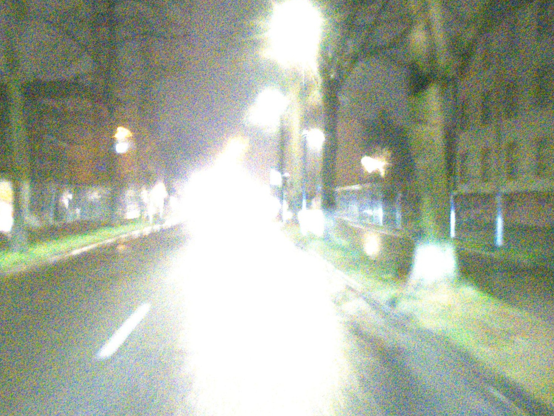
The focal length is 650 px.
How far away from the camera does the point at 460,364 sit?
635 centimetres

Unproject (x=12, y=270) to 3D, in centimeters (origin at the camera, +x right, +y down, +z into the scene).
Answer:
(-572, 129, 1383)

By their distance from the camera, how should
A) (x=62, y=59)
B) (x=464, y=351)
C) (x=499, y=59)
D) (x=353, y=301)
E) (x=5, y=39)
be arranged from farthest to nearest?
(x=499, y=59), (x=62, y=59), (x=5, y=39), (x=353, y=301), (x=464, y=351)

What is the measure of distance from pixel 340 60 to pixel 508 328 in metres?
15.1

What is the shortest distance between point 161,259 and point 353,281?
5.93 m

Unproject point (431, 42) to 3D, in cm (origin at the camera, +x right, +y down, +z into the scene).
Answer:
(227, -232, 955)

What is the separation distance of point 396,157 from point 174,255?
9.41 meters

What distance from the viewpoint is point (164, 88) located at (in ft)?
99.7

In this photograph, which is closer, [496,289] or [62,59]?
[496,289]

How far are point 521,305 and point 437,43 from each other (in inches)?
146

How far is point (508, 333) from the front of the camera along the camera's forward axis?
6.86 meters

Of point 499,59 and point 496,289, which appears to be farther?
point 499,59

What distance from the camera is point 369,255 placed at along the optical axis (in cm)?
1674

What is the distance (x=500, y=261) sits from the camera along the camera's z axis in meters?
15.8

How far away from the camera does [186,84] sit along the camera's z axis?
29.8 meters

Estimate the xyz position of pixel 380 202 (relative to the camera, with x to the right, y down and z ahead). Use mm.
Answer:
(4903, -271, 30923)

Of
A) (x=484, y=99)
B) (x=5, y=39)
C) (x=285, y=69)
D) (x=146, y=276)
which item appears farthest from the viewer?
(x=484, y=99)

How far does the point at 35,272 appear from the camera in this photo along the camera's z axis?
1364 centimetres

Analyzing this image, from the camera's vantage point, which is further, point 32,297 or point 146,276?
point 146,276

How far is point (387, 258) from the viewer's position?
54.5ft

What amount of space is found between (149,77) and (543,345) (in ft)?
86.4

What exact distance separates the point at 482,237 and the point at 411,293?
1342 cm

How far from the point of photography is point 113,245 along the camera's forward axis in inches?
899
